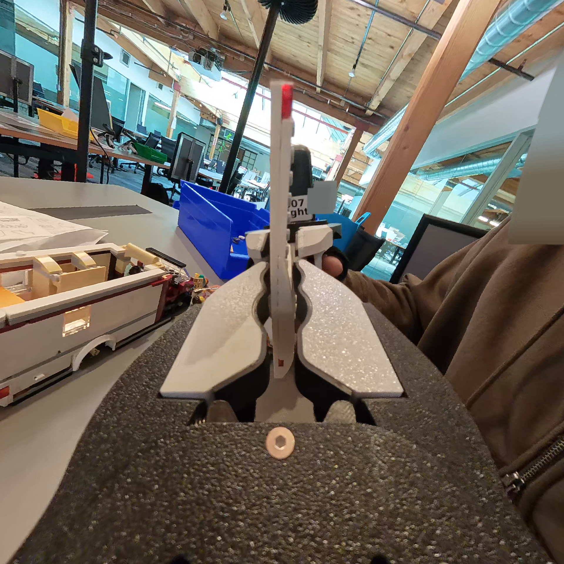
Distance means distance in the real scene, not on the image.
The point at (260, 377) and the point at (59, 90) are 7516 mm apart.
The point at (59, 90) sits 4735 mm from the camera.
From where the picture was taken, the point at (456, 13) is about 1399 mm away.
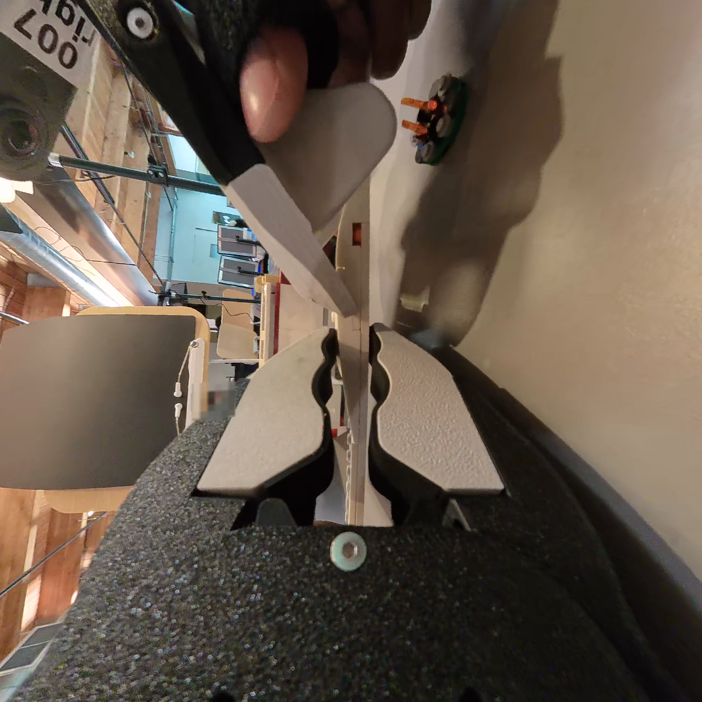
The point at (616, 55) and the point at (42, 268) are 4158 mm apart.
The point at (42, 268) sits 2831 mm from the camera.
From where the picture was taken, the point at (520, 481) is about 65 mm away.
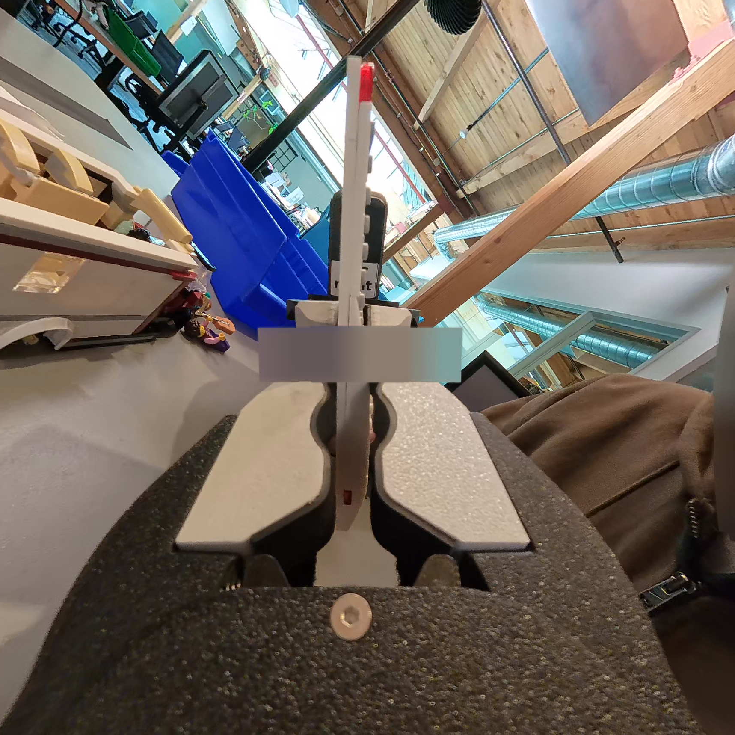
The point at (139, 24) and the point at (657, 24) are 4636 mm apart.
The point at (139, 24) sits 3674 mm from the camera.
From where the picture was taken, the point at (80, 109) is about 415 mm away.
